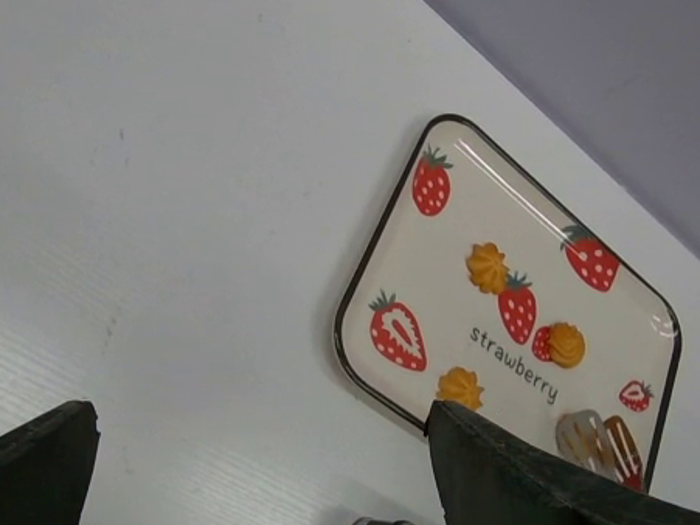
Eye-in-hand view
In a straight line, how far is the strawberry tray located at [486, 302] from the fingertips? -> Roughly 40.9 centimetres
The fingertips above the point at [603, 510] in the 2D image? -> Yes
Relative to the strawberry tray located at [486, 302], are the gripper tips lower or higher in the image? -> Lower
